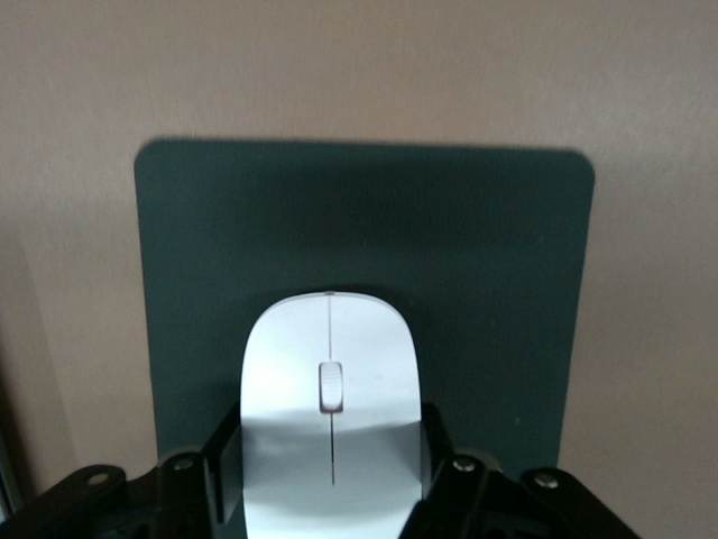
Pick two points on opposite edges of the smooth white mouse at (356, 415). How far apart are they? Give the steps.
Real span ≈ 5.8 cm
Opposite edges: (241, 415), (420, 415)
Span in the image = 420 - 241 = 179 px
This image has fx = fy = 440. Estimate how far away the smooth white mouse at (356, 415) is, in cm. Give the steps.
Depth = focal length × real span / span in the image = 440 × 5.8 / 179 = 14.3 cm
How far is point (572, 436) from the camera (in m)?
0.186
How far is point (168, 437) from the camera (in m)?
0.171
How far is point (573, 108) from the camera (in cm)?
15.8
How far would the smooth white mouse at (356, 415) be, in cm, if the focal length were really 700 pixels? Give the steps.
Depth = focal length × real span / span in the image = 700 × 5.8 / 179 = 22.7 cm
